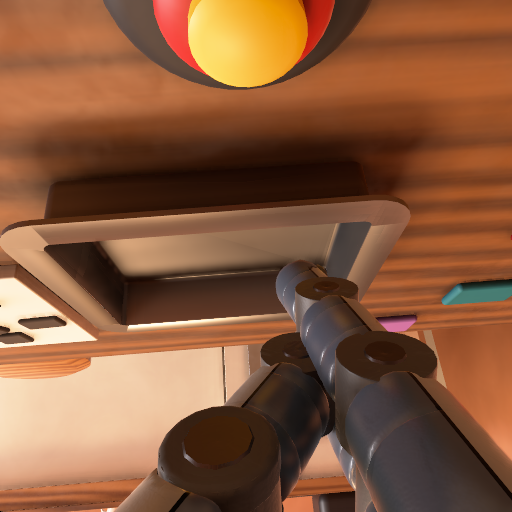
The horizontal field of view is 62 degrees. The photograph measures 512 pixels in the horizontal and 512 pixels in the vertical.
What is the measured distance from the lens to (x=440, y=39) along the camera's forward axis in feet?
0.703

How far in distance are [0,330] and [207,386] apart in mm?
1453

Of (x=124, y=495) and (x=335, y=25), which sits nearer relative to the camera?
(x=335, y=25)

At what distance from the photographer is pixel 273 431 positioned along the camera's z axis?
7.3 centimetres

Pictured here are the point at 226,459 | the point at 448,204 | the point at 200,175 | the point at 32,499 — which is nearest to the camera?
the point at 226,459

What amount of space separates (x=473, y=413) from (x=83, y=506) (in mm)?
2207

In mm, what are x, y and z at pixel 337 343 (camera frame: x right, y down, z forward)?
(16, 17, 84)

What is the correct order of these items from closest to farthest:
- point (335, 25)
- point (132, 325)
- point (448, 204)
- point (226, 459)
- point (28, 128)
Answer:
1. point (226, 459)
2. point (335, 25)
3. point (28, 128)
4. point (448, 204)
5. point (132, 325)

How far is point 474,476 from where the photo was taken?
0.158 ft

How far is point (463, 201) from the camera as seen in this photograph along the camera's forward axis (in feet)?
1.175

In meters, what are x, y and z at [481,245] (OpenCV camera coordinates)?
(0.235, -0.011, 0.440)

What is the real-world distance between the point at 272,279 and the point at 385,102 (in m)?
0.235

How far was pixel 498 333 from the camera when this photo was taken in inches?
88.49

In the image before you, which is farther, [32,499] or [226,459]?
[32,499]

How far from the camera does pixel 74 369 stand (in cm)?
143.5

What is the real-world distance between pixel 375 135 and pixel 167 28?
158 millimetres

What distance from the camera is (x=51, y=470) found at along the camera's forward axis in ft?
5.662

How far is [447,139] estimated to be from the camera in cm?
28.4

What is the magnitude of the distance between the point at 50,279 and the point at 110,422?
1708mm

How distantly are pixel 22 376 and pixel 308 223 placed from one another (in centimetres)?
153.0

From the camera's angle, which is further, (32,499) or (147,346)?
(32,499)

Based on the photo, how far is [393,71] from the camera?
23.0cm

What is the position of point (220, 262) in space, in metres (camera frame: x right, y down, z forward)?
(-0.035, 0.006, 0.421)
